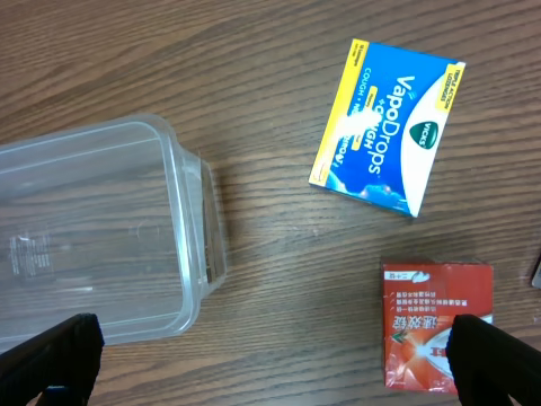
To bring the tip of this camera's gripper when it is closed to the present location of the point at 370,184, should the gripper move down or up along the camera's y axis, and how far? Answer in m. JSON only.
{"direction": "up", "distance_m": 0.048}

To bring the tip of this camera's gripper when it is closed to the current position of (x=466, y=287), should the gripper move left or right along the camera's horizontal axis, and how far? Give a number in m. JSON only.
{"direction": "right", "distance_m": 0.132}

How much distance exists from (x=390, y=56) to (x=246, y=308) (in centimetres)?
22.4

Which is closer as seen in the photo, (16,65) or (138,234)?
(138,234)

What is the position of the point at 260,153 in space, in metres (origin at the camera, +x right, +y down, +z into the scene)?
(-0.008, -0.041, 0.307)

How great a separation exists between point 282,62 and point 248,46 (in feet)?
0.11

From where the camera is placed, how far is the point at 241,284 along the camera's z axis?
305 mm

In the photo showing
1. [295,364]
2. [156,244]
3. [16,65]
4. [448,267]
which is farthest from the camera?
[16,65]

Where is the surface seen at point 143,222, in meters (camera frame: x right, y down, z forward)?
(-0.112, 0.018, 0.324)

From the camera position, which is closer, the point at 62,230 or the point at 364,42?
the point at 364,42

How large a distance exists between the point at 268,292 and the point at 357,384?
0.323 ft

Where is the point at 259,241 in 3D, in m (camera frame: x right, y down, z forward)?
(-0.009, 0.032, 0.304)

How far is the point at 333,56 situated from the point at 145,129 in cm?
16.5

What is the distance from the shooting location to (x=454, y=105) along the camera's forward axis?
0.28 meters

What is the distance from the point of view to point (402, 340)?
0.25 metres

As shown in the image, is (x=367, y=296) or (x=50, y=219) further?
(x=50, y=219)

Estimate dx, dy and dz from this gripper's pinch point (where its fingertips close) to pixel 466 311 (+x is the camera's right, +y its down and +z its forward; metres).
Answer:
(0.132, 0.039, 0.149)

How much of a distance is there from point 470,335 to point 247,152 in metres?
0.25

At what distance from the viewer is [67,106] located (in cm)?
34.3

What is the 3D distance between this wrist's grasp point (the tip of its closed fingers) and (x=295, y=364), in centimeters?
22.2

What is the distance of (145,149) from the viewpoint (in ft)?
0.90

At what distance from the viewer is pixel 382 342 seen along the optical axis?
0.928 ft

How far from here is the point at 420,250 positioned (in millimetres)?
280

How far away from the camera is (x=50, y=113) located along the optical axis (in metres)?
0.35

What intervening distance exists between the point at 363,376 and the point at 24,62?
1.386ft

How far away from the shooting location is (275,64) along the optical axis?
308 mm

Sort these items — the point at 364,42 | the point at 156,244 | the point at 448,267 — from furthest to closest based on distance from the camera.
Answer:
the point at 156,244
the point at 364,42
the point at 448,267
